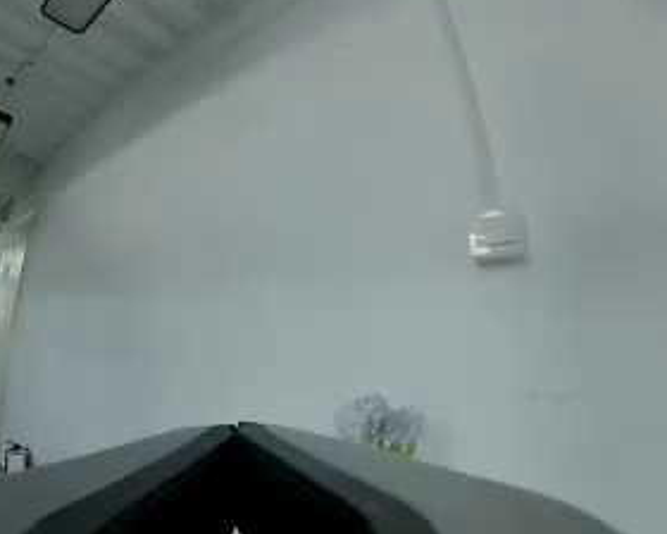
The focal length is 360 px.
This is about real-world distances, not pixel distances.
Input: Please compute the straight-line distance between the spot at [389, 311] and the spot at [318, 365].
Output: 7.6 inches
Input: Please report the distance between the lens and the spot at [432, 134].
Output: 29.4 inches
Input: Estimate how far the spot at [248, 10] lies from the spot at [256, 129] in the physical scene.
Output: 25.1 inches
